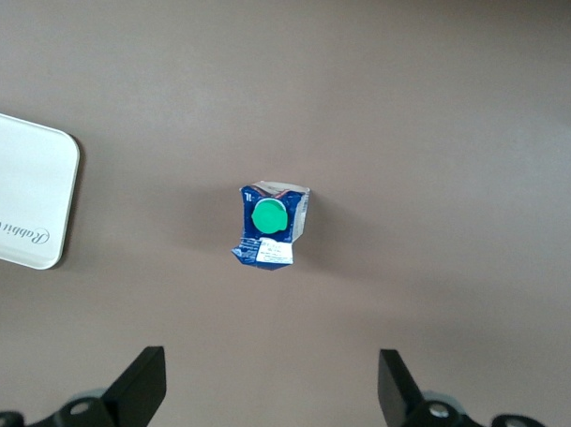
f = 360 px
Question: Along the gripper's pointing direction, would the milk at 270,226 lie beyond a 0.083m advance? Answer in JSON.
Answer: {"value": true}

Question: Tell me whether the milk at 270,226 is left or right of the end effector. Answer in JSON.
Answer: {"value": "left"}

